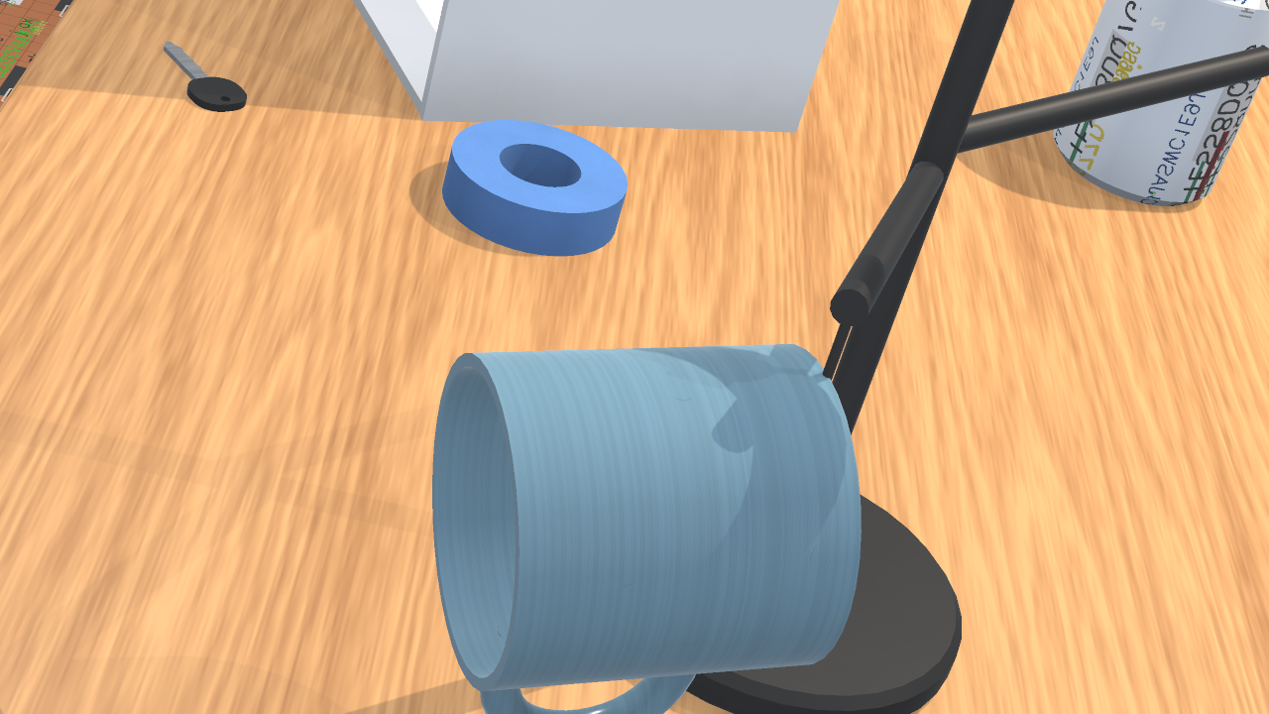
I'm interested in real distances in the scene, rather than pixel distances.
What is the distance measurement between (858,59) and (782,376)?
562mm

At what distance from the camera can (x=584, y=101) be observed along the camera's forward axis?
0.875 metres

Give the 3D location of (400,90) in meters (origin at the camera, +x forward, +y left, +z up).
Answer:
(0.868, 0.096, 0.109)

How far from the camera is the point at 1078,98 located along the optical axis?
0.584m

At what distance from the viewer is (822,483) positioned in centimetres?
46.1

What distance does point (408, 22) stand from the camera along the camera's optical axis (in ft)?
2.990

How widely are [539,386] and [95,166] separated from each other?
359 mm

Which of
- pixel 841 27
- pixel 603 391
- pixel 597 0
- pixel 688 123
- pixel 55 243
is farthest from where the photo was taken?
pixel 841 27

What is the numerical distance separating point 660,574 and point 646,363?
0.163ft

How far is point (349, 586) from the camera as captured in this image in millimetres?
606

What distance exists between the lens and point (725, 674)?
0.595 m

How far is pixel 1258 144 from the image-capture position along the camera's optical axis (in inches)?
41.28

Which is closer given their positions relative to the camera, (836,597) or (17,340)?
(836,597)

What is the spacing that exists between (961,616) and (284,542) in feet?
0.677

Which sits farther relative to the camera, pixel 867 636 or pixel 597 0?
pixel 597 0

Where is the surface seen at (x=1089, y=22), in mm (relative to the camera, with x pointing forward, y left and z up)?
(1131, -243, 179)

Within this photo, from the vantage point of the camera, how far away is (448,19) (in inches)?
32.58
